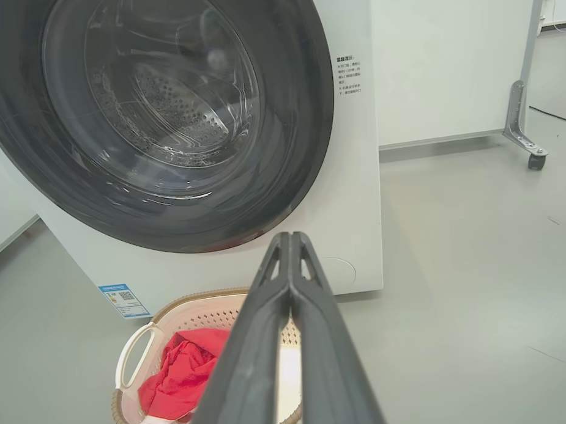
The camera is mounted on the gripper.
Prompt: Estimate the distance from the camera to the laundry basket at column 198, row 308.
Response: The laundry basket at column 198, row 308 sits about 22.1 inches away.

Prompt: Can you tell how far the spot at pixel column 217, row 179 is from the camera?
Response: The camera is 19.8 inches from the spot at pixel column 217, row 179.

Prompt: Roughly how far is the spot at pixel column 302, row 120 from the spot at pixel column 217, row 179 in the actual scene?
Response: Estimated: 6.8 inches.

